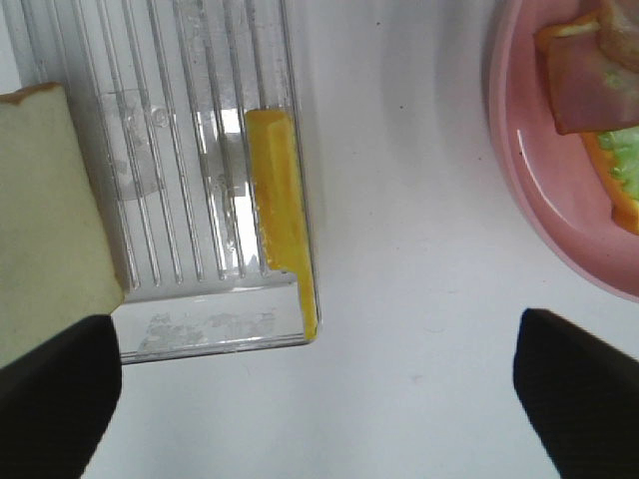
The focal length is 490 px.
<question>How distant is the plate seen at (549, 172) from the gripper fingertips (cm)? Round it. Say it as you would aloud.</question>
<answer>seventeen centimetres</answer>
